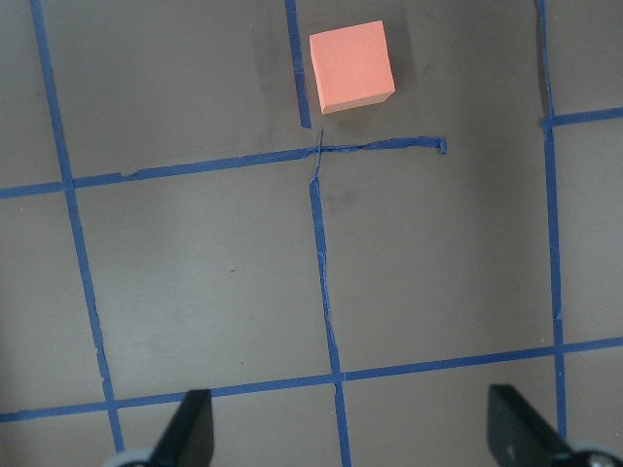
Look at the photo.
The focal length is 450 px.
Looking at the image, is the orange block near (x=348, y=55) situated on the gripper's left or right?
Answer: right
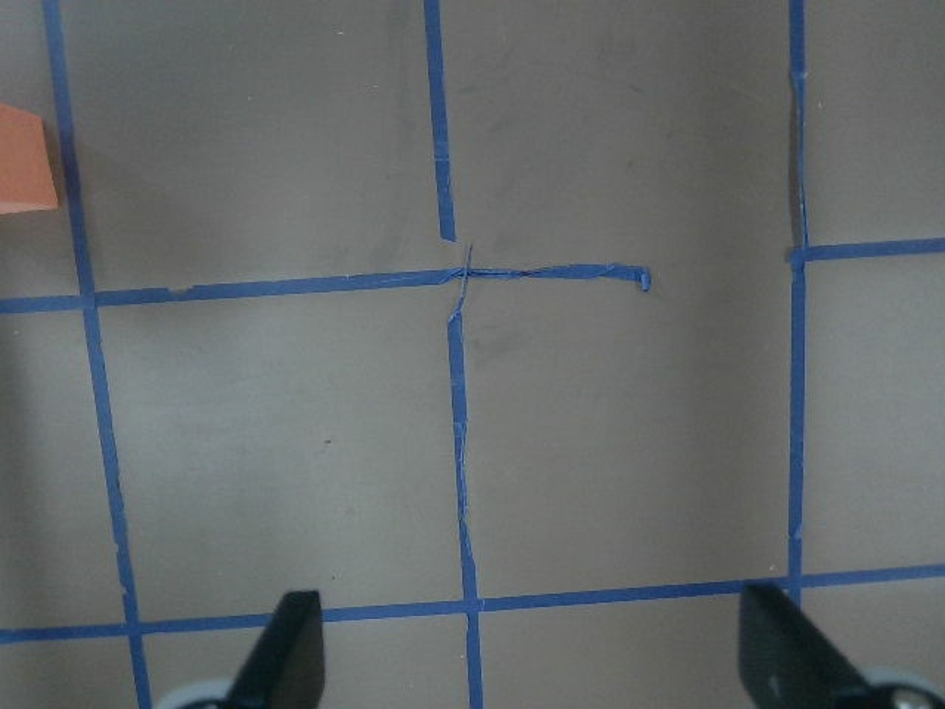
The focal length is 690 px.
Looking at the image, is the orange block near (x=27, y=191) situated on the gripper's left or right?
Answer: left
